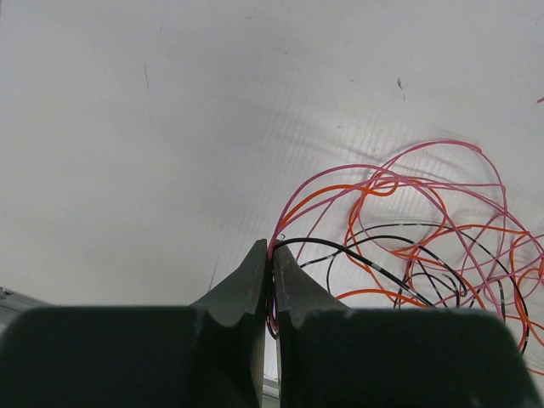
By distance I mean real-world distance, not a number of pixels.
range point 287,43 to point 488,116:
15cm.
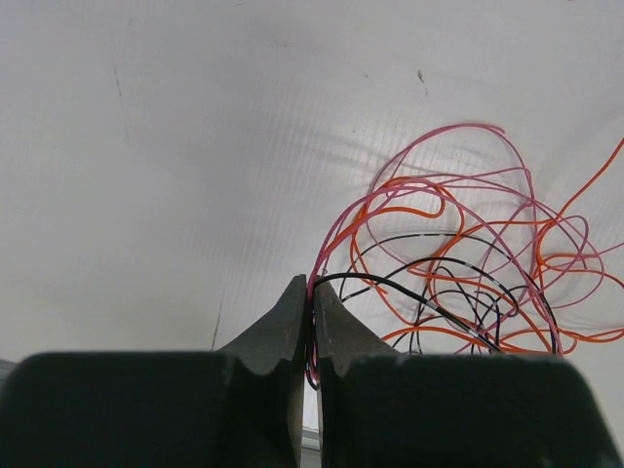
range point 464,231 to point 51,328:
31cm.
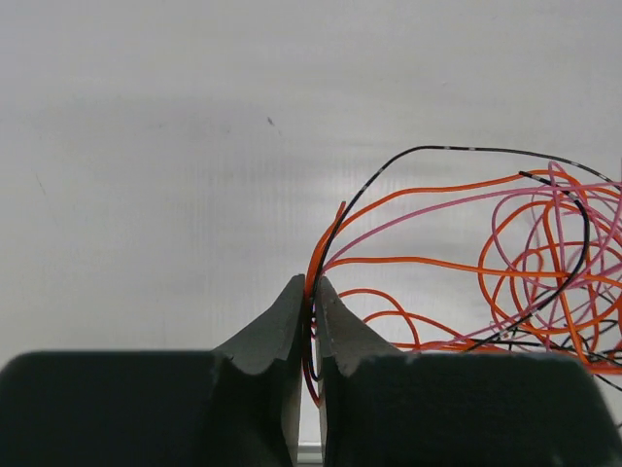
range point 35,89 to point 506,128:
36cm.
